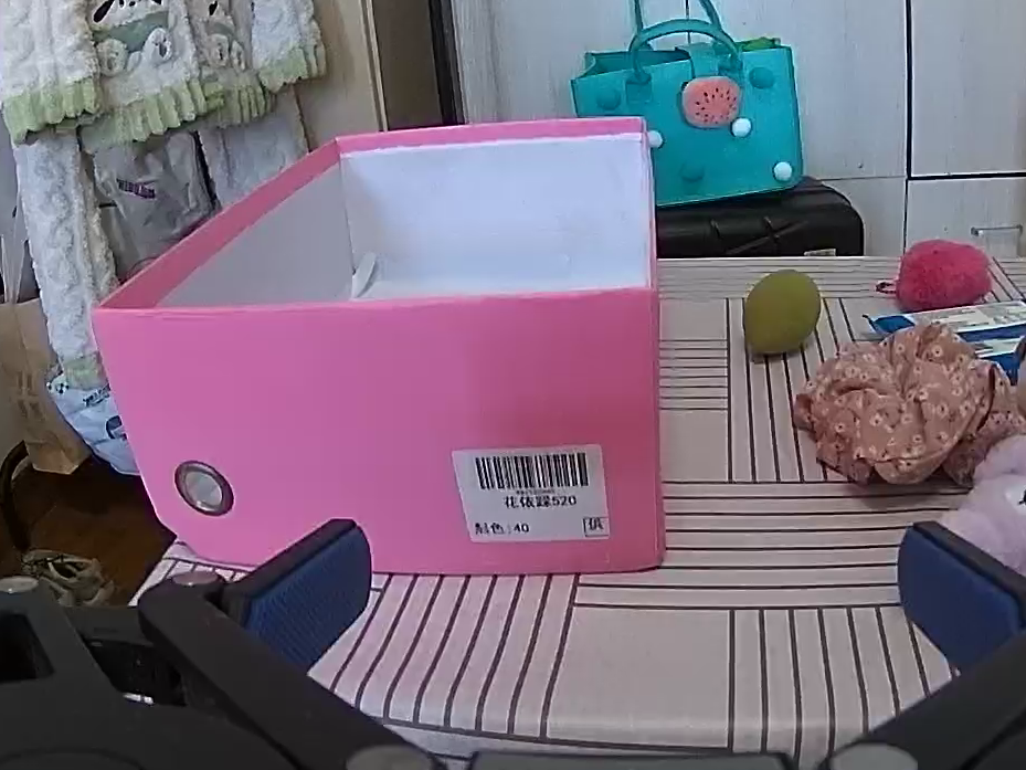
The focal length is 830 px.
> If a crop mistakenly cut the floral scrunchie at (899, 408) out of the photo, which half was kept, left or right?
left
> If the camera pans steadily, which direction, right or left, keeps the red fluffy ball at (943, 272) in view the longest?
right
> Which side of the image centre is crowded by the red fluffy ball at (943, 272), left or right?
right
